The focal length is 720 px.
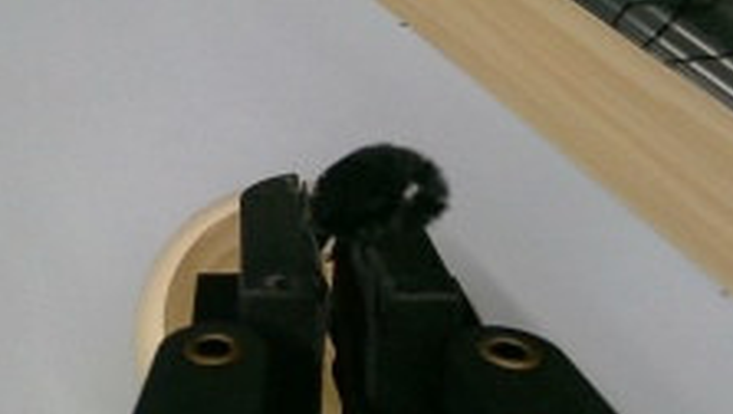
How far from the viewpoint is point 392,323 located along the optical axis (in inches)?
3.06

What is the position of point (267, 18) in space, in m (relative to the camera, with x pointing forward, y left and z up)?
(0.399, 0.056, 0.108)

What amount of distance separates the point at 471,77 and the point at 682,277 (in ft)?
0.492

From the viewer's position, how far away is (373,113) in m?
0.371

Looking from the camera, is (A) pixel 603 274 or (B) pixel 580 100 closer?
(A) pixel 603 274

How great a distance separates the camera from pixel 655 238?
1.135ft

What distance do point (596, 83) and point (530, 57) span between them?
1.48 inches

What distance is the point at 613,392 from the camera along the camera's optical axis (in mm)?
312

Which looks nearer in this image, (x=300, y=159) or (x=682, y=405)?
(x=682, y=405)

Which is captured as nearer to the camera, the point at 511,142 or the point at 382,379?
the point at 382,379

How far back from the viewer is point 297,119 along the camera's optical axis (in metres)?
0.369

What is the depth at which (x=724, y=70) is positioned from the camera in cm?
136.4

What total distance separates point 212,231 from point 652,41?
132.4 cm

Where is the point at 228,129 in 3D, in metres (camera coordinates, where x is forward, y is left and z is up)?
(0.364, 0.072, 0.040)

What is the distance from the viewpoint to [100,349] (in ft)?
1.013

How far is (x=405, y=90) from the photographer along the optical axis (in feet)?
1.242
